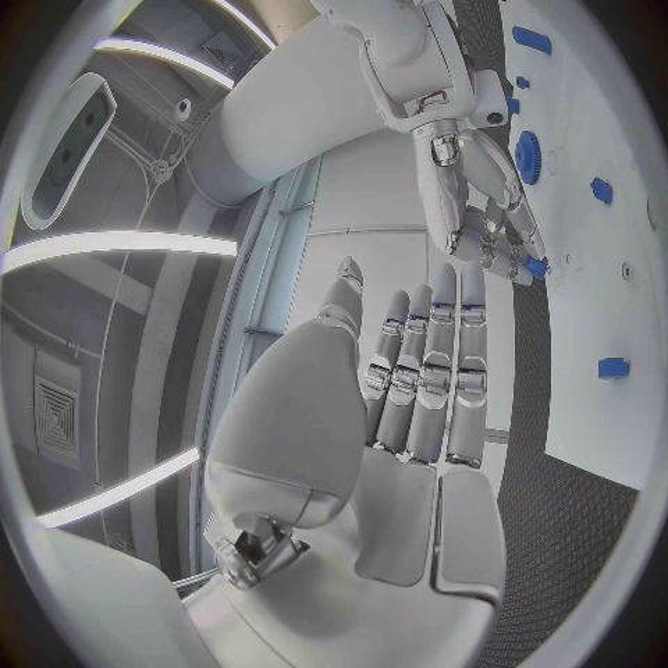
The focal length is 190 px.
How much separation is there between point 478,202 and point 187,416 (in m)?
2.525

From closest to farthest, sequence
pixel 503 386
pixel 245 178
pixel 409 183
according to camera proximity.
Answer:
pixel 503 386 < pixel 409 183 < pixel 245 178

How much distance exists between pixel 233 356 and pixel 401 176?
1740mm

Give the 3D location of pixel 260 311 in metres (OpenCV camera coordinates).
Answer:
(-0.704, -0.189, 1.650)

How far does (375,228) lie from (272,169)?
3.163 ft

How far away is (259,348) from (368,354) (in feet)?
3.569

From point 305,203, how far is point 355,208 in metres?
0.792

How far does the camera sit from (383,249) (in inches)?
36.68

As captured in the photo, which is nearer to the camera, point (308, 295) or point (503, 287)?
point (503, 287)

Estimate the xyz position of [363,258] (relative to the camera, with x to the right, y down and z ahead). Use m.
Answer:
(0.144, -0.338, 0.974)

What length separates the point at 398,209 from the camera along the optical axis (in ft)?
3.040

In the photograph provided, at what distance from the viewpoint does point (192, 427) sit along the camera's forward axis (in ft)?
4.275

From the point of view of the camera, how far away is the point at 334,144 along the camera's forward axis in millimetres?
1068

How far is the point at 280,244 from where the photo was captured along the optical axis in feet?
5.555

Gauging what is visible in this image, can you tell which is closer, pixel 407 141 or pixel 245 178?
pixel 407 141

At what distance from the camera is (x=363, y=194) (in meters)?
1.041

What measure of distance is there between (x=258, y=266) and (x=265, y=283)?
0.153m

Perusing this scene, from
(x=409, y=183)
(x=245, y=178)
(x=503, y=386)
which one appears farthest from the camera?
(x=245, y=178)

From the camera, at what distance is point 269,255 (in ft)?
5.690

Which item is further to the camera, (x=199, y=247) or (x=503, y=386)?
(x=199, y=247)

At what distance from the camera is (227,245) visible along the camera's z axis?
125.6 cm

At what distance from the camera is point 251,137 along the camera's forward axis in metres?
0.931

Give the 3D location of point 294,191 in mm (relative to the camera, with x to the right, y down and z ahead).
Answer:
(-461, -1253, 1771)
